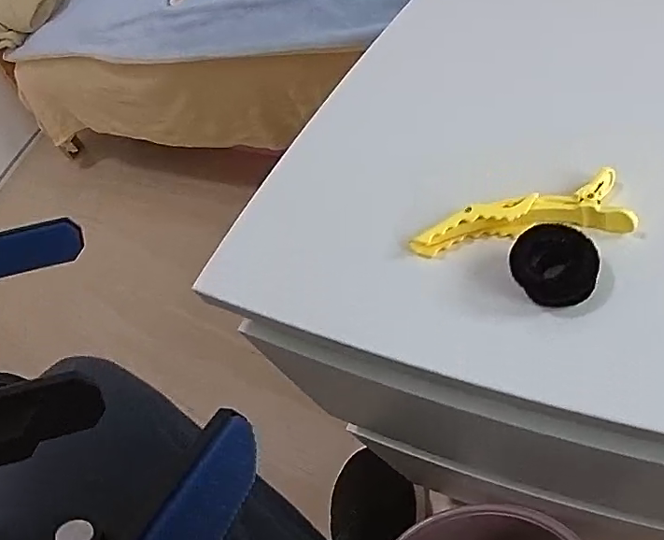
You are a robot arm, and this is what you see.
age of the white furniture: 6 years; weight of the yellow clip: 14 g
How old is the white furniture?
The white furniture is 6 years old.

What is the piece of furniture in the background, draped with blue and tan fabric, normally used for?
Sleeping or resting

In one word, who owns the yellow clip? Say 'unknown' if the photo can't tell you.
Unknown

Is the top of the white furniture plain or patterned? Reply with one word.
Plain

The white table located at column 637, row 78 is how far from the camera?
It's roughly 28.7 cm from the lens.

